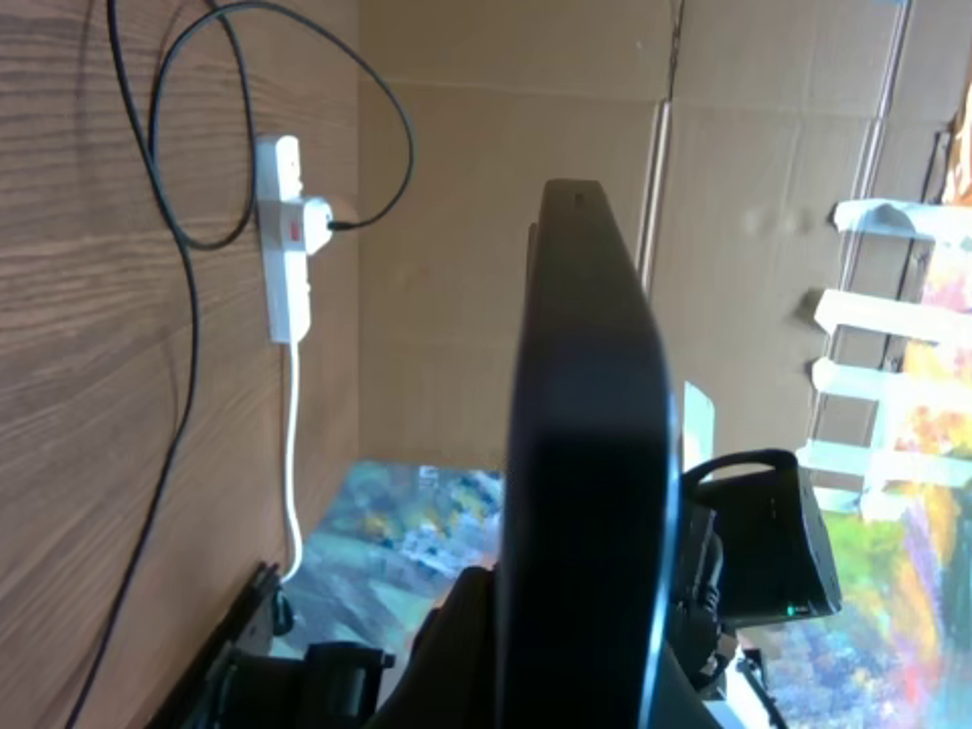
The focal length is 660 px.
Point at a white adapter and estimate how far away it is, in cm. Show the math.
Location: (294, 213)
Endpoints: (289, 136), (302, 336)
Size in pixels = √((302 - 289)² + (336 - 136)²) = 200 px
True size ≈ 20.9 cm
Distance = focal length · true size / size in pixels = 660 · 20.9 / 200 = 69.0 cm
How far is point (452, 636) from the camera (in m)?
0.068
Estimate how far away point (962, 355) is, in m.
1.048
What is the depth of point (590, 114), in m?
0.954
